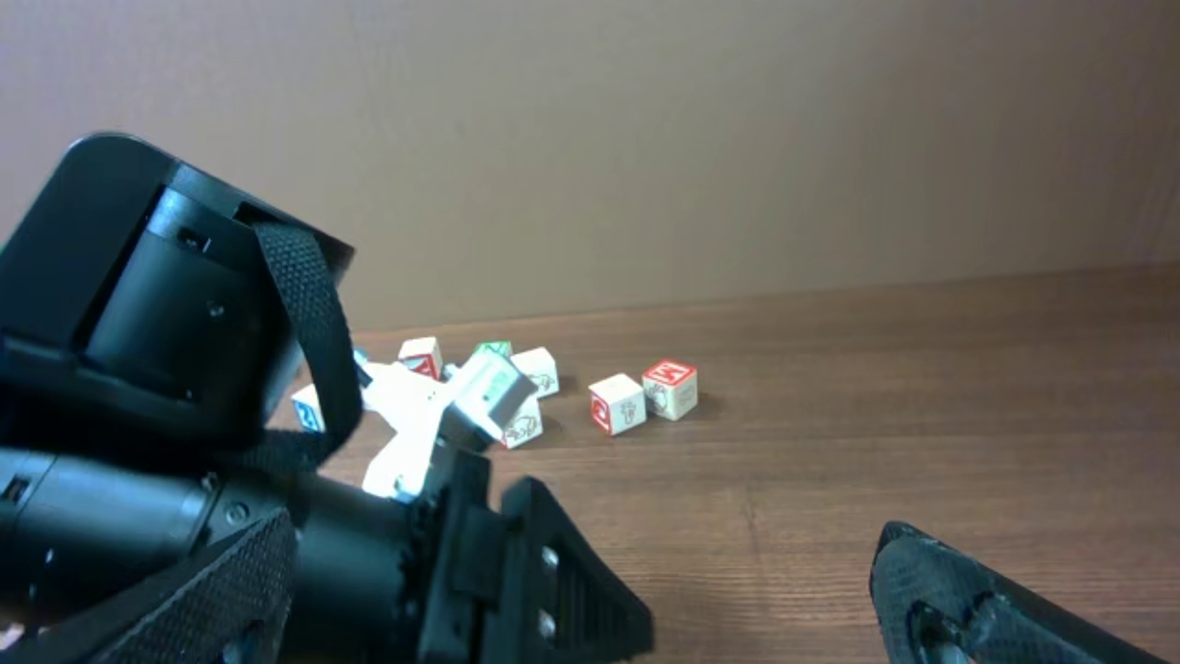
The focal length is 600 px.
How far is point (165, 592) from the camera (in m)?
0.068
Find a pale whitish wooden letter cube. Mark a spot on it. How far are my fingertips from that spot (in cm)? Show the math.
Where the fingertips would meet: pixel (583, 550), depth: about 9.5 cm
Pale whitish wooden letter cube: pixel (616, 393), depth: about 43.1 cm
Forward = object depth - fingertip depth = 43.1 - 9.5 = 33.6 cm
Right of the fingertips: about 2.4 cm
Down from the fingertips: about 1.0 cm
Straight-line distance = sqrt(forward^2 + right^2 + down^2) = sqrt(33.6^2 + 2.4^2 + 1.0^2) = 33.7 cm
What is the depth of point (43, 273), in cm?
13.0
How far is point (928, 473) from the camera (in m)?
0.361
